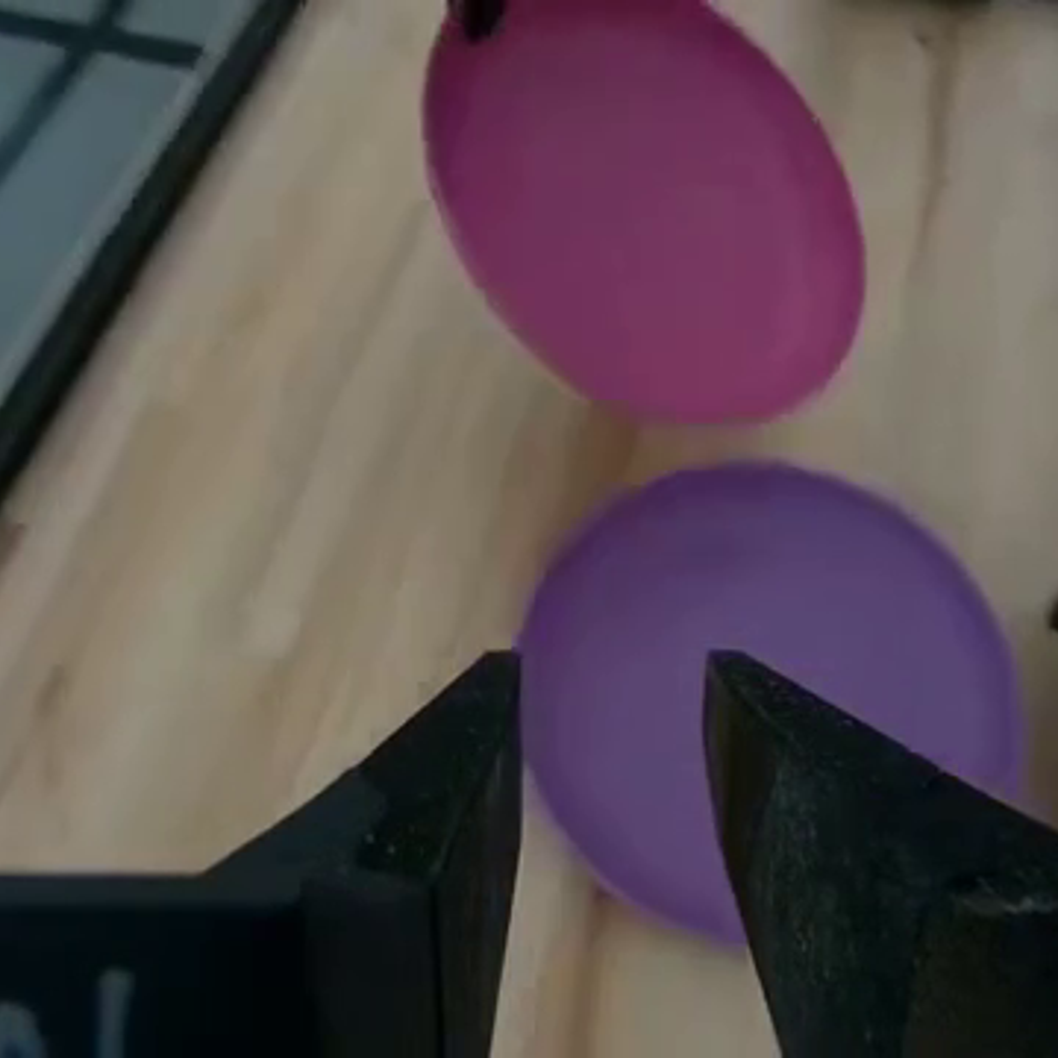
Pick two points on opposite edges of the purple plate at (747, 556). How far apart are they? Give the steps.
True size ≈ 19.9 cm
Edges: (541, 793), (960, 568)
Size in pixels = √((960 − 541)² + (793 − 568)²) = 476 px
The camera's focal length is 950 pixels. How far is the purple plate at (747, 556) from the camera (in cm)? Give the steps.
Depth = focal length × true size ÷ size in pixels = 950 × 19.9 ÷ 476 = 39.7 cm
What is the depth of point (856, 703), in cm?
38.5
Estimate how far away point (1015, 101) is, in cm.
54.3
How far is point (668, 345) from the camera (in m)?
0.353
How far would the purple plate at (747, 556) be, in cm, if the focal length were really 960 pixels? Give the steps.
Depth = focal length × true size ÷ size in pixels = 960 × 19.9 ÷ 476 = 40.1 cm
